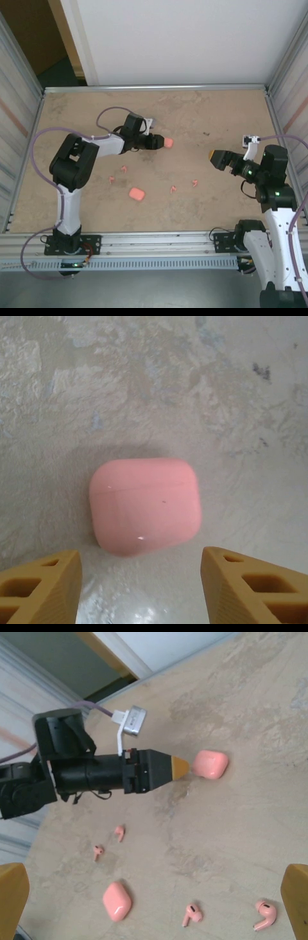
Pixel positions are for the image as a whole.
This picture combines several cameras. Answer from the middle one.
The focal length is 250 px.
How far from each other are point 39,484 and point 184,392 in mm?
113

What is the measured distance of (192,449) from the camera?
0.543 ft

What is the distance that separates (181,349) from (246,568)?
0.154 meters

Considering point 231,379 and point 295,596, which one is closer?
point 295,596

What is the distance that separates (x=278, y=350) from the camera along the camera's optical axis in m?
0.274

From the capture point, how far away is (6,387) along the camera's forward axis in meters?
0.103

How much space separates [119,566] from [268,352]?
0.831 ft

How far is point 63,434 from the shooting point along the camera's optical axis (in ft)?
0.378

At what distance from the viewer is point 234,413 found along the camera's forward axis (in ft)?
0.662

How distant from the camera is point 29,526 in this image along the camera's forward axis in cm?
9.9

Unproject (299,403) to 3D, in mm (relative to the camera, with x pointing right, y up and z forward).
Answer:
(158, 72, 280)

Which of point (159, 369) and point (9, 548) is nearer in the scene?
point (9, 548)

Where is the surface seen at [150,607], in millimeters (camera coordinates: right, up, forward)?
(-2, -69, 126)

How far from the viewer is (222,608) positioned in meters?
0.073

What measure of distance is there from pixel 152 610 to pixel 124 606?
17 mm

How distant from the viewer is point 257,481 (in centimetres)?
20.3

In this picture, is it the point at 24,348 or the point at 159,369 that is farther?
the point at 159,369
